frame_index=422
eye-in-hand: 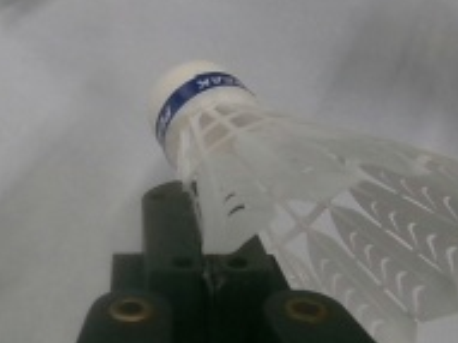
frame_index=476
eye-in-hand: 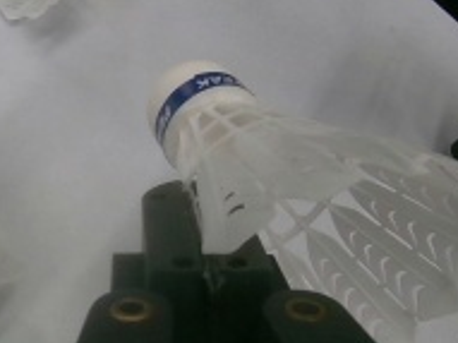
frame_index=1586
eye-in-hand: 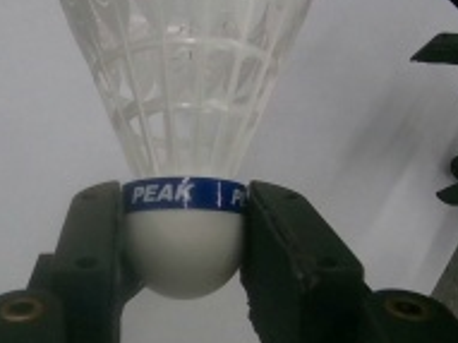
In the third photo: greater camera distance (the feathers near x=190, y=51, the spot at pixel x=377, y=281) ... spot at pixel x=377, y=281
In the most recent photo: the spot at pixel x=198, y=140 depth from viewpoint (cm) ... 9.6
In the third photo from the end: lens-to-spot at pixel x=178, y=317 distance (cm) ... 8.0
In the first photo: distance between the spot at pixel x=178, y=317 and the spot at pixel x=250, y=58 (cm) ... 16.4
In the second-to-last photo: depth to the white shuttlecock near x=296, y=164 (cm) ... 9.5
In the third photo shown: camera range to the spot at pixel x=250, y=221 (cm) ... 10.0
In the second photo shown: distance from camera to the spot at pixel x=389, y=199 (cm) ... 11.6
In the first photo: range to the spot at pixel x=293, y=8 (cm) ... 26.4
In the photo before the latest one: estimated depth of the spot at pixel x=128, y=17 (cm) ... 24.8
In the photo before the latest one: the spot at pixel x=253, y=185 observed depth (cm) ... 9.4
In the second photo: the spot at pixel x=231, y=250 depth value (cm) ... 9.2
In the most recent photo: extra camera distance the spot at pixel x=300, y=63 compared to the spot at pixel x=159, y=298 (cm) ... 11.8
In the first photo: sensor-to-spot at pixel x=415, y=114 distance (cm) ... 25.8
